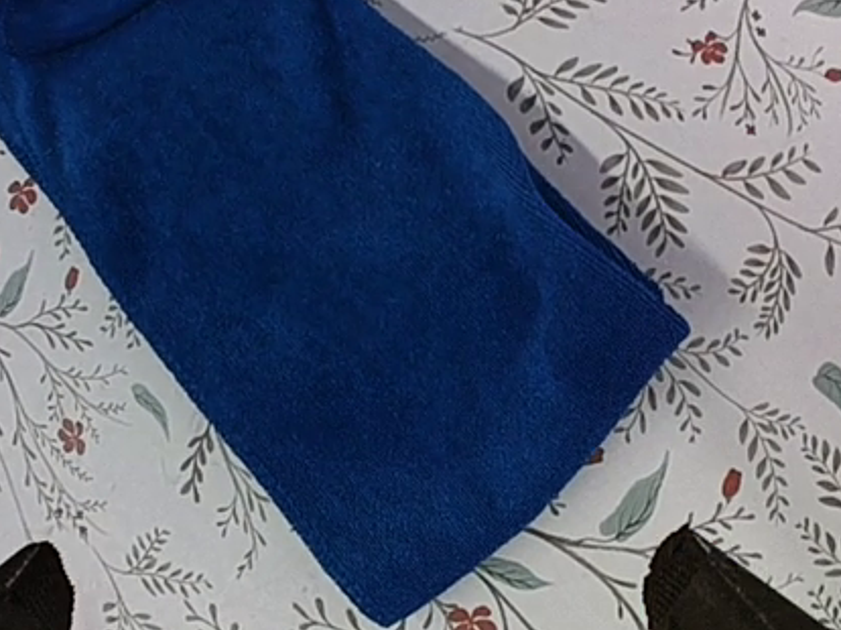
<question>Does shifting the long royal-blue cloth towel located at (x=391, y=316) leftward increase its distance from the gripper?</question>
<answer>no</answer>
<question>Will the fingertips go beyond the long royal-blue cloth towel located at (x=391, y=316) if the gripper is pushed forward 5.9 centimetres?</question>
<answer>no</answer>
